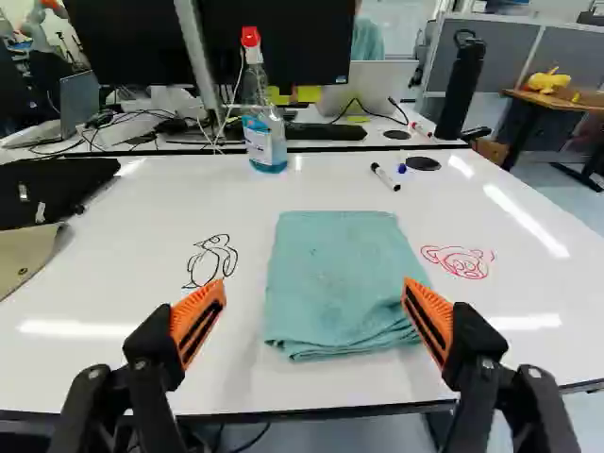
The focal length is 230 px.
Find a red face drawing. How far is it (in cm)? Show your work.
Pixel: (466, 263)
Endpoints: (423, 256), (487, 266)
Apparent span = √((487 - 423)² + (266 - 256)²) = 65 px
Actual span ≈ 8.8 cm
Distance = focal length × actual span / apparent span = 230 × 8.8 / 65 = 31.1 cm
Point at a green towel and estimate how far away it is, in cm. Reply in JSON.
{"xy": [341, 263], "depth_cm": 29.9}
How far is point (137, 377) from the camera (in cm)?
9.8
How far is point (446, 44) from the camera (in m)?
1.610
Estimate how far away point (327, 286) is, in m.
0.269
